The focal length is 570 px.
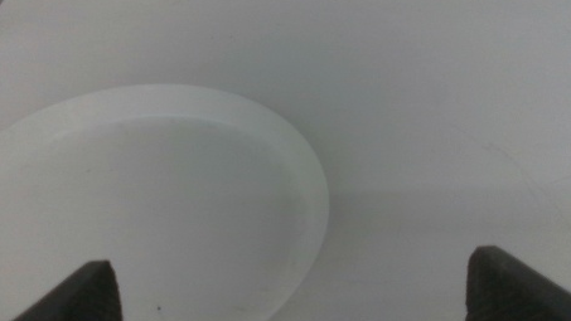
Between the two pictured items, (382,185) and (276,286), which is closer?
(276,286)

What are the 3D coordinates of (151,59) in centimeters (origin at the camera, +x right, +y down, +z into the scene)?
(-9.5, -7.2, 40.4)

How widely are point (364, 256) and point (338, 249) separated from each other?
0.01 m

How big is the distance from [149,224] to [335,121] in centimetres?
12.9

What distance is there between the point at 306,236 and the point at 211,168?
0.07 meters

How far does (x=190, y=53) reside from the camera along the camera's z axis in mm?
410

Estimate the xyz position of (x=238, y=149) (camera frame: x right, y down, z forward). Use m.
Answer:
(-0.026, -0.006, 0.323)

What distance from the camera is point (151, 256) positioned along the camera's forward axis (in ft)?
0.88

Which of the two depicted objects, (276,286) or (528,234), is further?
(528,234)

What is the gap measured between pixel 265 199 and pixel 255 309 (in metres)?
0.07

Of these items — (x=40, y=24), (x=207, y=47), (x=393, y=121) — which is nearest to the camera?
(x=393, y=121)

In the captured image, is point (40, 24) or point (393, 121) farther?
point (40, 24)

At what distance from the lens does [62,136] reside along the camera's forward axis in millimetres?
332

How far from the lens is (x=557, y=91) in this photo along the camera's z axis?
1.189 ft

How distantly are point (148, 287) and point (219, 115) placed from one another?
119mm

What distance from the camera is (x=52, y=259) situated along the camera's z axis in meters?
0.27

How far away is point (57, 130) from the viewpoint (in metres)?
0.33

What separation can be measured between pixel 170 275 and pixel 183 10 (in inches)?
10.48

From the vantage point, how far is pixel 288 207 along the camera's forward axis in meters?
0.29

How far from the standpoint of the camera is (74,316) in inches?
3.71

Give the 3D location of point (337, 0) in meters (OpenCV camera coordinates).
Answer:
(0.042, -0.131, 0.466)

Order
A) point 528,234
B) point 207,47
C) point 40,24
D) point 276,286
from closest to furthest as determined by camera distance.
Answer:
1. point 276,286
2. point 528,234
3. point 207,47
4. point 40,24

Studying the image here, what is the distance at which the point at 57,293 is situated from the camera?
0.10 meters
